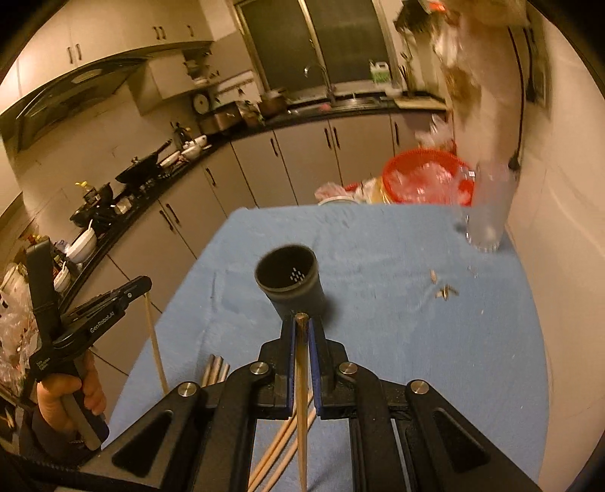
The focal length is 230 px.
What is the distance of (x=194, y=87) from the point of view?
51.76 inches

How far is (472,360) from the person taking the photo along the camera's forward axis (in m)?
0.223

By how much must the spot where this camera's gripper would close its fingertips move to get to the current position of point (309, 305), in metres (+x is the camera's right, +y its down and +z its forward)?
(0.014, 0.021, 0.174)

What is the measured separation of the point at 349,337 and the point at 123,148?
1778mm

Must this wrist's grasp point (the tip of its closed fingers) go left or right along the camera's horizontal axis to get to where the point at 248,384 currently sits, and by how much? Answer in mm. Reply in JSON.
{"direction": "left", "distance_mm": 17}

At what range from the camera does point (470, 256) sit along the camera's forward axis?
335 millimetres

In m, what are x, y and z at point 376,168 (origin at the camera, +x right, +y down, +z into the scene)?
(0.495, -0.590, 1.336)

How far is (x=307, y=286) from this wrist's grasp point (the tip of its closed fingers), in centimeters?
14.9

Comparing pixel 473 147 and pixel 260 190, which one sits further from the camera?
pixel 260 190

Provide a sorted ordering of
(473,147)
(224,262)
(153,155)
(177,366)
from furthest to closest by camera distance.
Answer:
1. (153,155)
2. (473,147)
3. (224,262)
4. (177,366)

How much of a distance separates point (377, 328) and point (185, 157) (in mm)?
1421

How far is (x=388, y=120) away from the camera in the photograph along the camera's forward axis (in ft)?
3.502

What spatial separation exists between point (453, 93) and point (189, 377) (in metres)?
1.198

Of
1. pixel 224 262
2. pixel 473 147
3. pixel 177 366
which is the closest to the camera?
pixel 177 366

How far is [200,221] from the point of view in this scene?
51.02 inches

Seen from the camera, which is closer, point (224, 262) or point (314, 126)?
point (224, 262)

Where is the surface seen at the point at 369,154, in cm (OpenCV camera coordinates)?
(43.9, -66.1, 127.2)

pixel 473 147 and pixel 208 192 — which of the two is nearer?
pixel 473 147

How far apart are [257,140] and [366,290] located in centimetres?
141.8

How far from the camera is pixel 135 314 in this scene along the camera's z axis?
0.893m

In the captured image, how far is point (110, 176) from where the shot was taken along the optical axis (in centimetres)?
108.7

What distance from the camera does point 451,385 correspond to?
0.701 ft

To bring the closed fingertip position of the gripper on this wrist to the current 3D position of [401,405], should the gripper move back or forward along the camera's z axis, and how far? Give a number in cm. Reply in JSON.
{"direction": "back", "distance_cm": 6.9}

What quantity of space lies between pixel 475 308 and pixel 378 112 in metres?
1.216

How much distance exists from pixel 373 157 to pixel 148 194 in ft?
4.285

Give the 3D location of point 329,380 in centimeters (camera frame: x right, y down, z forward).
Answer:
(1.1, 4.1, 7.2)

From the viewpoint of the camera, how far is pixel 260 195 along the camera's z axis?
1778mm
